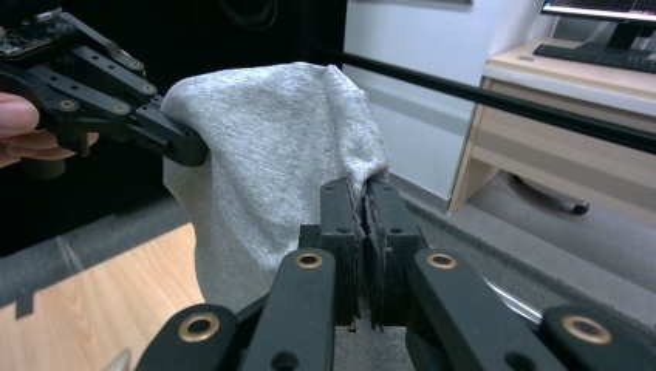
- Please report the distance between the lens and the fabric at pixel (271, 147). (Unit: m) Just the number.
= 0.16
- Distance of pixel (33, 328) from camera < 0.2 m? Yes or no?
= no
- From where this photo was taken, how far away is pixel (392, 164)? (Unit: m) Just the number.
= 1.78
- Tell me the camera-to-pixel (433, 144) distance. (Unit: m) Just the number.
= 1.55
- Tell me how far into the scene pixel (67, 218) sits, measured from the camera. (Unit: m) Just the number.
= 1.39
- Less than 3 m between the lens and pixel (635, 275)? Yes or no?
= yes
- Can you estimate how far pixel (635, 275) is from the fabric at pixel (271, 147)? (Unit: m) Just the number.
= 1.75
